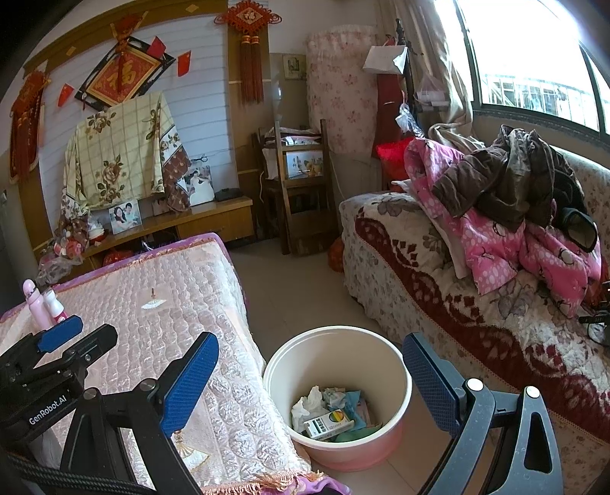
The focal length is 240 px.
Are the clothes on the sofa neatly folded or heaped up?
They are heaped up in a loose pile.
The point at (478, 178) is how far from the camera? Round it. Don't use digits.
Nineteen inches.
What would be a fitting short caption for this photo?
Robot grippers in a cluttered living room
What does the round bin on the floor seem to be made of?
Plastic
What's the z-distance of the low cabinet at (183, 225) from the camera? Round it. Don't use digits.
Fifty-four inches.
